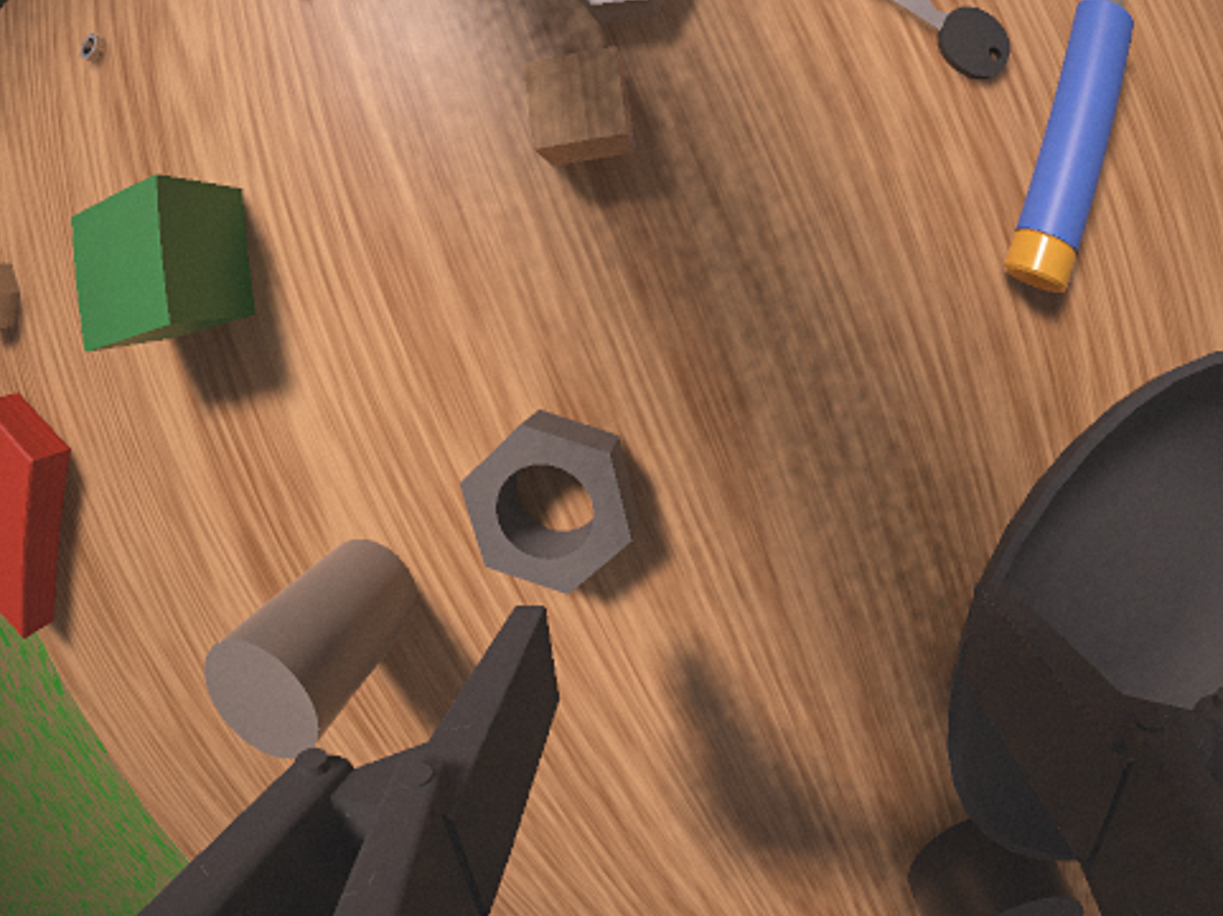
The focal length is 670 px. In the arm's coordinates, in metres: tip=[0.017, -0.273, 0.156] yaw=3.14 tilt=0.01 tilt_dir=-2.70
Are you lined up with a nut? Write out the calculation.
Nut: pixel (525, 535)
Going straight down, the gripper lands at: (742, 537)
Gap right in the image ≈ -0.057 m
Gap up in the image ≈ 0.007 m
Image right, in the arm's axes = (cos(yaw), sin(yaw)) = (cos(3.14), sin(3.14)) = (-1.000, 0.002)
Image up, in the arm's axes = (-sin(yaw), cos(yaw)) = (-0.002, -1.000)
Move = gap right × image right + gap up × image up = -0.057 × (-1.000, 0.002) + 0.007 × (-0.002, -1.000) = (0.057, -0.007) m
Goal = tip + move = (0.017, -0.273) + (0.057, -0.007) = (0.074, -0.280) m
Distance to move = √(0.057² + (-0.007)²) = 0.057 m
Lined up (within 0.02 m)? 0.057 ≥ 0.02, so no
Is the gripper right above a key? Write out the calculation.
Key: pixel (952, 29)
Going straight down, the gripper lands at: (742, 537)
Gap right in the image ≈ 0.063 m
Gap up in the image ≈ 0.138 m
Image right, in the arm's axes = (cos(yaw), sin(yaw)) = (cos(3.14), sin(3.14)) = (-1.000, 0.002)
Image up, in the arm's axes = (-sin(yaw), cos(yaw)) = (-0.002, -1.000)
Move = gap right × image right + gap up × image up = 0.063 × (-1.000, 0.002) + 0.138 × (-0.002, -1.000) = (-0.063, -0.138) m
Goal = tip + move = (0.017, -0.273) + (-0.063, -0.138) = (-0.046, -0.411) m
Distance to move = √((-0.063)² + (-0.138)²) = 0.152 m
Lined up (within 0.02 m)? 0.152 ≥ 0.02, so no
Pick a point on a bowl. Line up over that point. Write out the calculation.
Bowl: pixel (1181, 558)
Going straight down, the gripper lands at: (742, 537)
Gap right in the image ≈ 0.150 m
Gap up in the image ≈ -0.021 m
Image right, in the arm's axes = (cos(yaw), sin(yaw)) = (cos(3.14), sin(3.14)) = (-1.000, 0.002)
Image up, in the arm's axes = (-sin(yaw), cos(yaw)) = (-0.002, -1.000)
Move = gap right × image right + gap up × image up = 0.150 × (-1.000, 0.002) + (-0.021) × (-0.002, -1.000) = (-0.150, 0.021) m
Goal = tip + move = (0.017, -0.273) + (-0.150, 0.021) = (-0.133, -0.252) m
Distance to move = √((-0.150)² + 0.021²) = 0.151 m
Lined up before moving (within 0.02 m)? 0.151 ≥ 0.02, so no
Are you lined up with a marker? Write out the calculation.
Marker: pixel (1074, 136)
Going straight down, the gripper lands at: (742, 537)
Gap right in the image ≈ 0.090 m
Gap up in the image ≈ 0.107 m
Image right, in the arm's axes = (cos(yaw), sin(yaw)) = (cos(3.14), sin(3.14)) = (-1.000, 0.002)
Image up, in the arm's axes = (-sin(yaw), cos(yaw)) = (-0.002, -1.000)
Move = gap right × image right + gap up × image up = 0.090 × (-1.000, 0.002) + 0.107 × (-0.002, -1.000) = (-0.090, -0.107) m
Goal = tip + move = (0.017, -0.273) + (-0.090, -0.107) = (-0.073, -0.380) m
Distance to move = √((-0.090)² + (-0.107)²) = 0.140 m
Lined up (within 0.02 m)? 0.140 ≥ 0.02, so no
